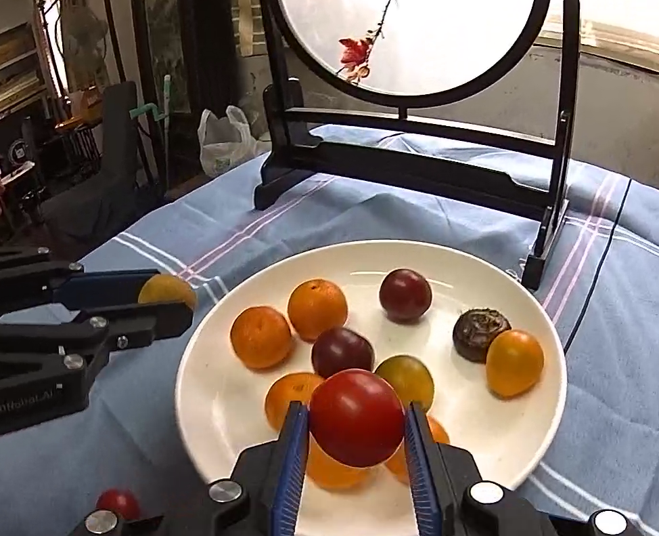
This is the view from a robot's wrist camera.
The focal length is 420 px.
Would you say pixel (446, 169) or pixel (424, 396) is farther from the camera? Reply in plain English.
Pixel (446, 169) is further away.

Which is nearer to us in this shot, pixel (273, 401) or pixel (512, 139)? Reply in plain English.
The nearer one is pixel (273, 401).

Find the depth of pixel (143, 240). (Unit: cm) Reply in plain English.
Its depth is about 48.0 centimetres.

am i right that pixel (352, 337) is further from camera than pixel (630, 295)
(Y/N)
N.

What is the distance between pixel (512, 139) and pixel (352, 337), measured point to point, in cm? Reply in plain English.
They're about 24.5 centimetres apart.

